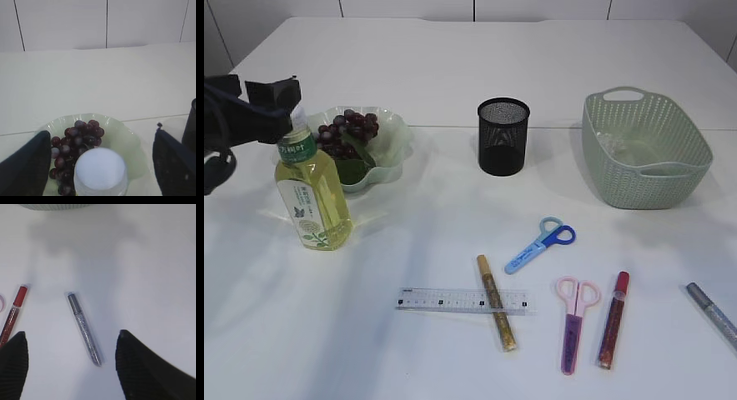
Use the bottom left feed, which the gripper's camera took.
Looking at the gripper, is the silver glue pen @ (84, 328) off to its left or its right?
Right.
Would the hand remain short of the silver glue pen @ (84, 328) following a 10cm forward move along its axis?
Yes.
